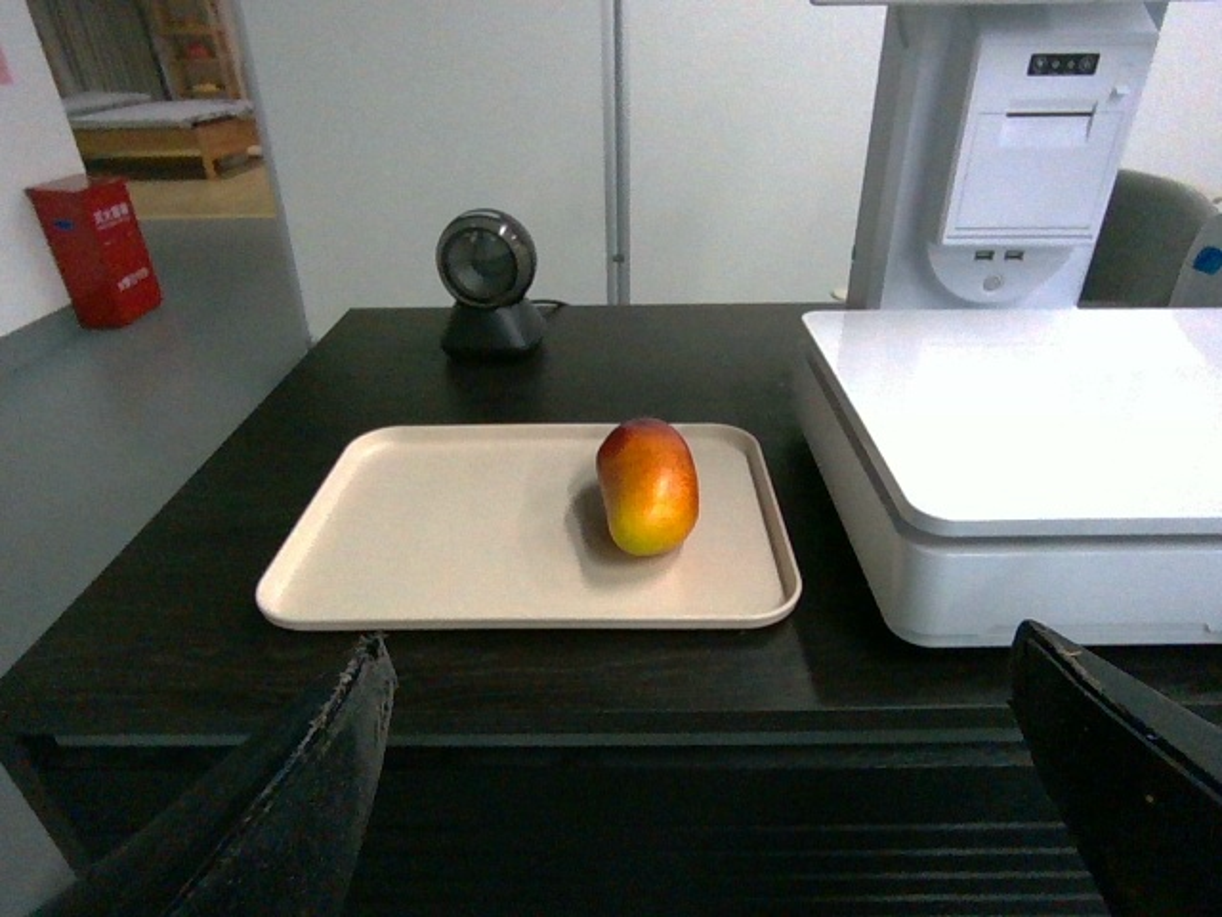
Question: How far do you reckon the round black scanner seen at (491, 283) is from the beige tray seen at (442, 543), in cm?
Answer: 32.8 cm

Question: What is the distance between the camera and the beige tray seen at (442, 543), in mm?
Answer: 479 mm

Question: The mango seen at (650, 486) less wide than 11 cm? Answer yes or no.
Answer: Yes

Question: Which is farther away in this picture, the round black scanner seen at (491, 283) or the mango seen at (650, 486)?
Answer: The round black scanner

